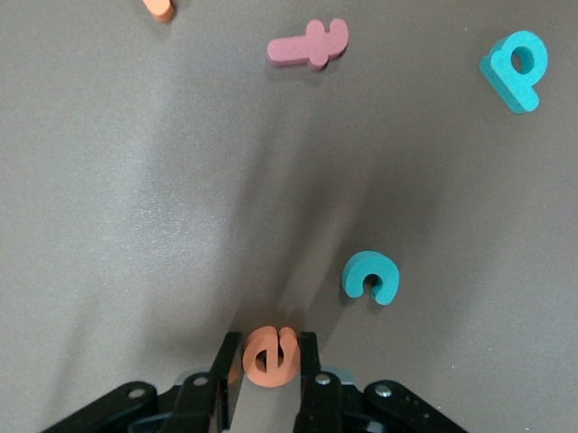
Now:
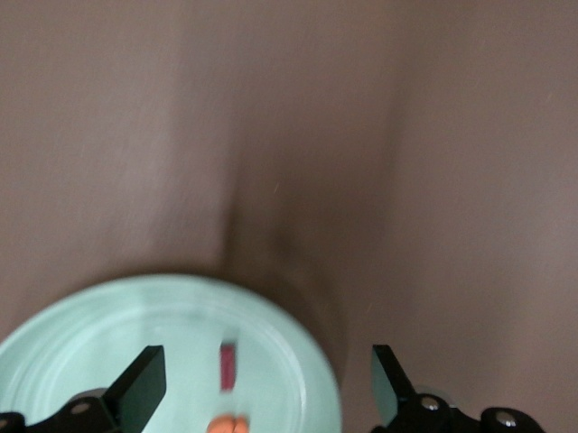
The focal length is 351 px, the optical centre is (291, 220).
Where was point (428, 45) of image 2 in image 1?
[392, 358]
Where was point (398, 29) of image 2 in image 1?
[358, 338]
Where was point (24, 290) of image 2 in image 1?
out of view
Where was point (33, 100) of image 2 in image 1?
out of view
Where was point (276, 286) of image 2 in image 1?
out of view
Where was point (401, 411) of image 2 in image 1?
on the gripper
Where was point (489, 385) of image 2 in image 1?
out of view
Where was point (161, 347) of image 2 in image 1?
on the gripper
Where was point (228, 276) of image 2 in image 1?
out of view
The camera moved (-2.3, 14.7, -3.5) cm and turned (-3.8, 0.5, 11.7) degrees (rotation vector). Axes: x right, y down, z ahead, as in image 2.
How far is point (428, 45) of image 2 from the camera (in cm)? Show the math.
In image 1: (392, 358)
Lens distortion: small
With the camera's turn undone = (392, 358) rotated by (3.8, -0.5, -11.7) degrees = (410, 309)
Shift in y = 309 - 45 = 264 px
Pixels from centre = 309 - 220 = 89 px
Depth = (focal length * move down - pixels from centre * move ahead) / shift = (351 * 14.7 - 89 * (-3.5)) / 264 = (5159.7 - (-311.5)) / 264 = 5471.2 / 264 = 20.7 cm
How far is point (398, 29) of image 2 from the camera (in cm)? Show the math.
In image 1: (358, 338)
Lens distortion: small
With the camera's turn undone = (358, 338) rotated by (3.8, -0.5, -11.7) degrees = (373, 297)
Shift in y = 297 - 29 = 268 px
Pixels from centre = 297 - 220 = 77 px
Depth = (focal length * move down - pixels from centre * move ahead) / shift = (351 * 14.7 - 77 * (-3.5)) / 268 = (5159.7 - (-269.5)) / 268 = 5429.2 / 268 = 20.3 cm
